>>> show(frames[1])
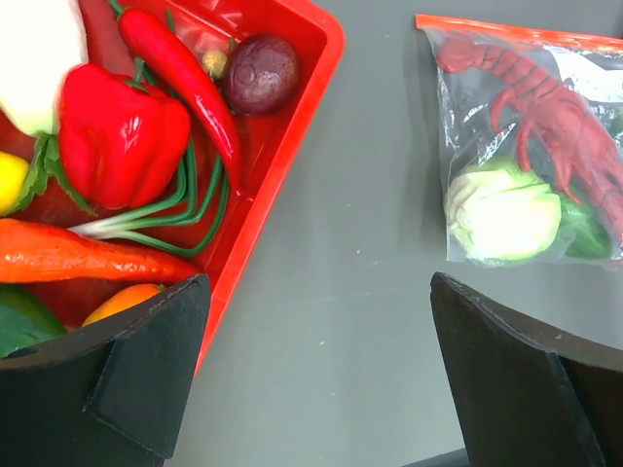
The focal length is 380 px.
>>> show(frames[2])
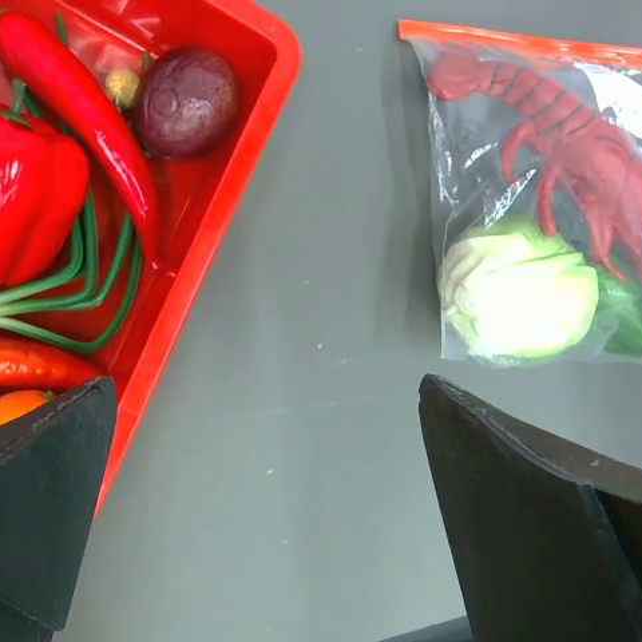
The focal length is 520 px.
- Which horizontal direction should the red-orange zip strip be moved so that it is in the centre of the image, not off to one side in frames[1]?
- Left.
